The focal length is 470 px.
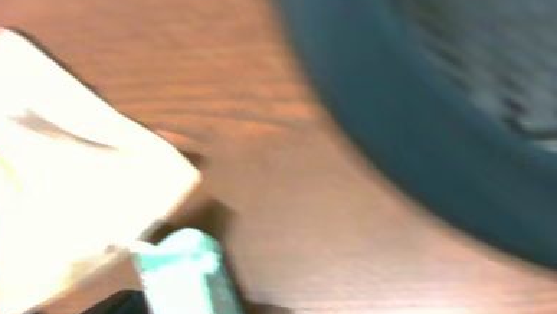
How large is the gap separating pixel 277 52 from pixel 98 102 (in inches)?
5.84

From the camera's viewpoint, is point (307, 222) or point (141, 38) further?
point (141, 38)

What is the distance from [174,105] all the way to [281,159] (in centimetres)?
9.6

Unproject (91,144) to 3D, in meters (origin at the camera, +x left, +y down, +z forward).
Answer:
(0.140, -0.009, 0.371)

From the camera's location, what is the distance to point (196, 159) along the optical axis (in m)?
0.375

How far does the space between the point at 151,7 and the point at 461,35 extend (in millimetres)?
245

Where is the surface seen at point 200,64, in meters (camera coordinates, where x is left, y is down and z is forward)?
(0.060, -0.074, 0.379)

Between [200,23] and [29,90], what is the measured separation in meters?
0.142

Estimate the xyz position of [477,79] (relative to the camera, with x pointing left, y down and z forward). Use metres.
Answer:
(-0.141, -0.055, 0.318)

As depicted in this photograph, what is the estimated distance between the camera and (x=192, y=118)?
0.378m

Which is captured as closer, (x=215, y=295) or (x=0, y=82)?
(x=215, y=295)

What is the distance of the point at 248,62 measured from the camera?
37.1cm

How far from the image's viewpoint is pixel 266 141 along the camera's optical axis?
0.365 m

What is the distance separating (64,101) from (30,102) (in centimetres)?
2.3

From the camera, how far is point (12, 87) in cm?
38.2

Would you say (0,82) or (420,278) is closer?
(420,278)

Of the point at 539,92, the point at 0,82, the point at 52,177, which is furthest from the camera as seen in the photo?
the point at 0,82

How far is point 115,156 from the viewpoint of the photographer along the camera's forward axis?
37.0cm

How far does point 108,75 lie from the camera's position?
0.394 meters

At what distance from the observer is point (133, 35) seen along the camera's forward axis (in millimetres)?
392

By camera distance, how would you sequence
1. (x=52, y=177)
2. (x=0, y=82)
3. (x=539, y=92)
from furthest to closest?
(x=0, y=82), (x=52, y=177), (x=539, y=92)

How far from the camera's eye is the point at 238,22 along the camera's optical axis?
0.375m

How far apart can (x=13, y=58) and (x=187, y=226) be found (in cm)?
19.3
